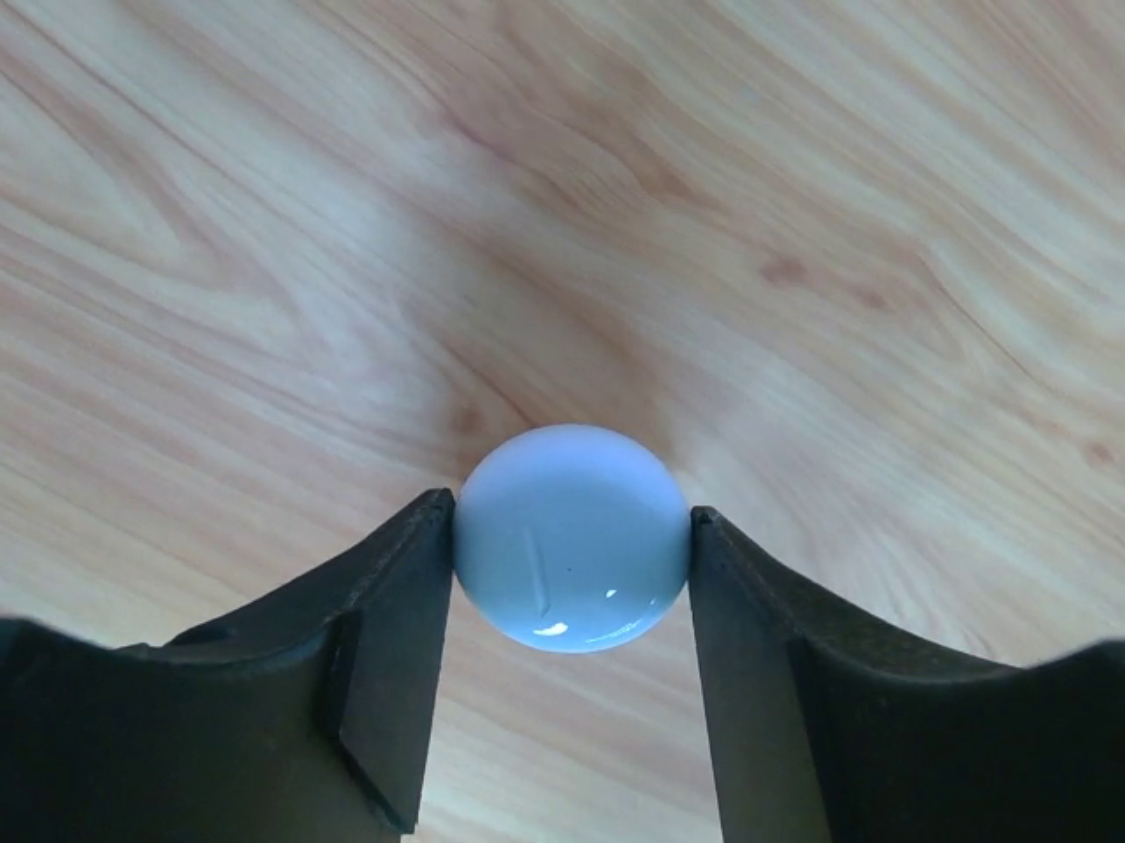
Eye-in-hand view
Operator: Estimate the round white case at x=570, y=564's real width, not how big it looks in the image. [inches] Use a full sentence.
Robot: Width-wise, the round white case at x=570, y=564 comes in at 1.8 in.
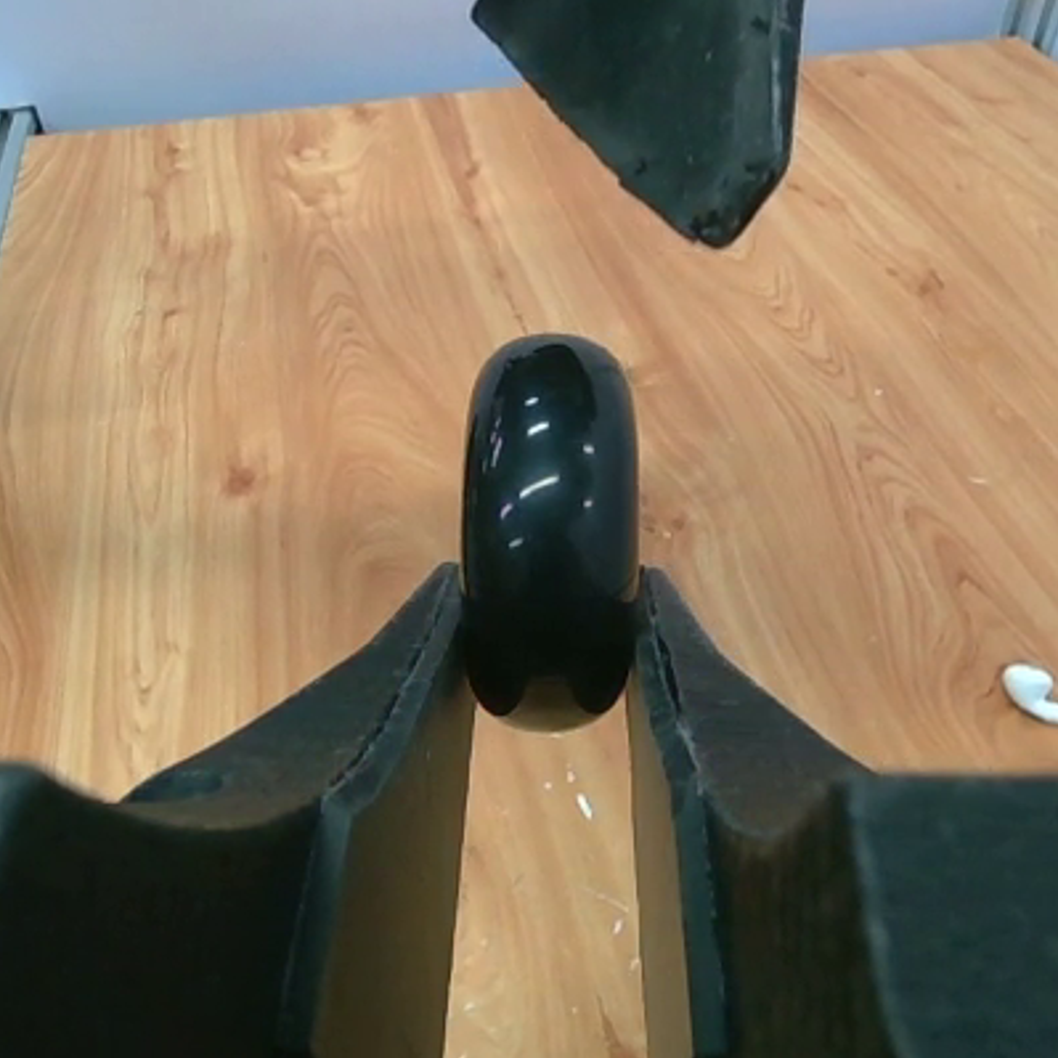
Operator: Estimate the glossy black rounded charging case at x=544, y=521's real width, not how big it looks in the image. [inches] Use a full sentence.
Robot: Width-wise, the glossy black rounded charging case at x=544, y=521 comes in at 0.8 in.
